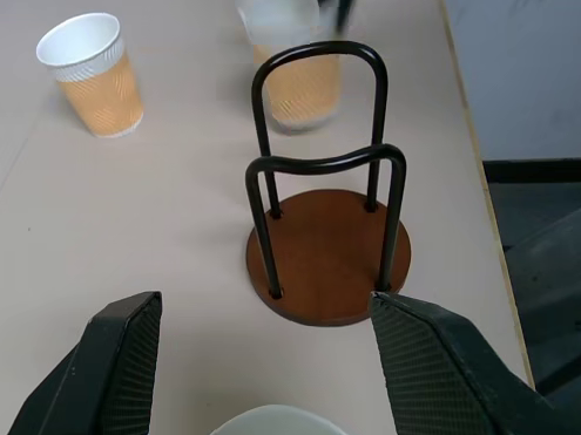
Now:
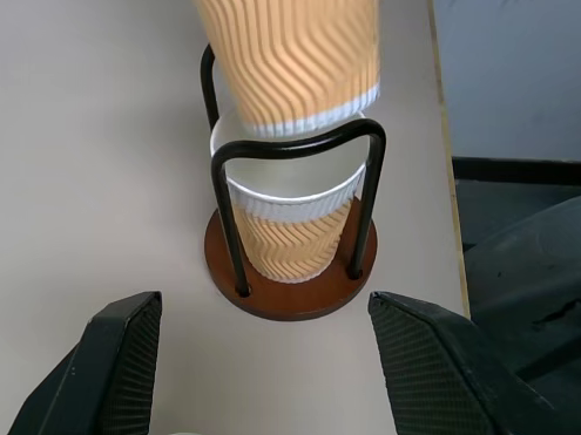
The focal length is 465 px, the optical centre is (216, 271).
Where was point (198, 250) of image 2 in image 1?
[236, 260]
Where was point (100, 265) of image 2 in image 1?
[141, 278]
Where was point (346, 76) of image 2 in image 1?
moved
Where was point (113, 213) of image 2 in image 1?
[151, 229]
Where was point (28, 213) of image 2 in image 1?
[70, 232]
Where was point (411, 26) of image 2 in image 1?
[432, 35]
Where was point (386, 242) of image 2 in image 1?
[421, 245]
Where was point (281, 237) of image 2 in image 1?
moved
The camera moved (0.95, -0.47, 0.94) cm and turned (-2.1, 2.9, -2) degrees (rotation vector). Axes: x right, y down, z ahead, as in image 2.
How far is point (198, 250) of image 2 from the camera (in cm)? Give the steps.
Same point in image 1: (236, 260)
Lens distortion: small
Without the rotation = (236, 260) rotated by (2.1, -2.9, 2) degrees = (213, 243)
Shift in x = 213 - 198 = 15 px
Pixels from centre = 213 - 216 = -3 px
Depth = (focal length * move right - pixels from centre * move ahead) / shift = (465 * 0.95 - (-3) * 0.94) / 15 = (441.75 - (-2.82)) / 15 = 444.57 / 15 = 29.6 cm
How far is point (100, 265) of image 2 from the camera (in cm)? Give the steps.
Same point in image 1: (141, 278)
Lens distortion: small
Without the rotation = (141, 278) rotated by (2.1, -2.9, 2) degrees = (117, 258)
Shift in x = 117 - 100 = 17 px
Pixels from centre = 117 - 216 = -99 px
Depth = (focal length * move right - pixels from centre * move ahead) / shift = (465 * 0.95 - (-99) * 0.94) / 17 = (441.75 - (-93.06)) / 17 = 534.81 / 17 = 31.5 cm
